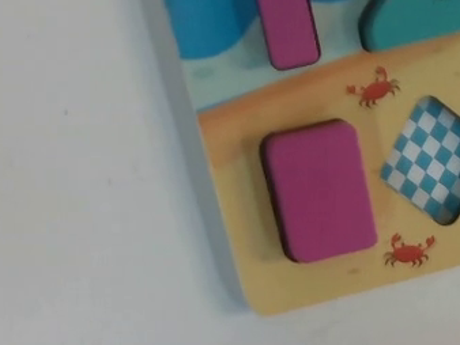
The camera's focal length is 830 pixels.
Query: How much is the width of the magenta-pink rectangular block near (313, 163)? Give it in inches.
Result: Best guess: 0.9 in.
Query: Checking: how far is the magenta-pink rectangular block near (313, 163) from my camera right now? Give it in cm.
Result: The magenta-pink rectangular block near (313, 163) sits about 20.7 cm away.
